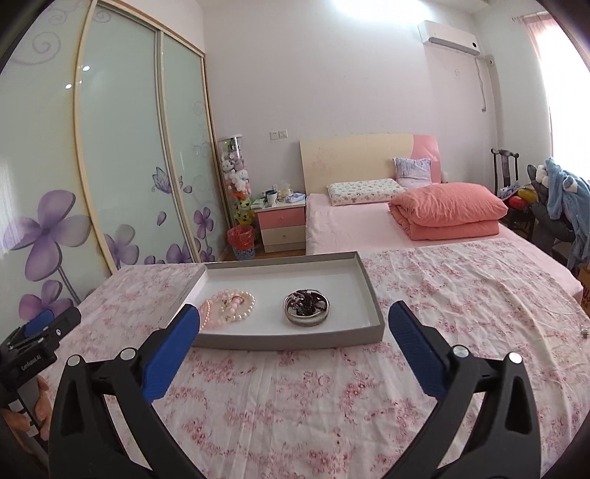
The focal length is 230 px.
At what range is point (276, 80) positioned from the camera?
1.909m

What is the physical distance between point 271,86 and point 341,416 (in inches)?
98.19

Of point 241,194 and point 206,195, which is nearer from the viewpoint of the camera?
point 206,195

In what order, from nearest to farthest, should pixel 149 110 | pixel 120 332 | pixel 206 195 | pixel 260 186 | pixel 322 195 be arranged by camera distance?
1. pixel 120 332
2. pixel 149 110
3. pixel 206 195
4. pixel 322 195
5. pixel 260 186

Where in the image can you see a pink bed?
(369,225)

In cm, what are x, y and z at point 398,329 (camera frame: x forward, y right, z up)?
(9.5, 5.0, -4.4)

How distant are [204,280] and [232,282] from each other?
6.8cm

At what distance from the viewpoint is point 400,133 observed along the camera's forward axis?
6.609ft

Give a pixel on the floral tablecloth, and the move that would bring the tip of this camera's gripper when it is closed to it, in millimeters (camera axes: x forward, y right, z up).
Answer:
[461, 295], offset (175, 285, -60)

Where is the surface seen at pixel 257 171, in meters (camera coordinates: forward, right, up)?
(2.297, -0.388, 0.711)

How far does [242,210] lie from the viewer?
2.218 m

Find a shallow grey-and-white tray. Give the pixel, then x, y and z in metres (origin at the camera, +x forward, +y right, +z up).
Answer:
(284,264), at (0.462, -0.020, -0.050)

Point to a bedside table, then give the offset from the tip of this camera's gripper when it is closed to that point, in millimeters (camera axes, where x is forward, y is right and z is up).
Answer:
(282,225), offset (1989, -112, 166)

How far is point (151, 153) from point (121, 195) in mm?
423

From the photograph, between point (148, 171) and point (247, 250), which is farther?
point (247, 250)

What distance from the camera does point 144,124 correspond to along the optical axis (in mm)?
1123

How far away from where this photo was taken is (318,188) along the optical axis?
2238 millimetres

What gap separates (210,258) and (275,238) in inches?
25.28

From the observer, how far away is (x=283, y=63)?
1829 mm

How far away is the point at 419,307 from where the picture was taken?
1.017 ft

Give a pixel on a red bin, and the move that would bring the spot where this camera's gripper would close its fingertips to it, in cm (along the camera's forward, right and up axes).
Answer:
(242, 241), offset (195.2, -48.8, 1.2)

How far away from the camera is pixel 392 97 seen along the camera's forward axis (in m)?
1.881
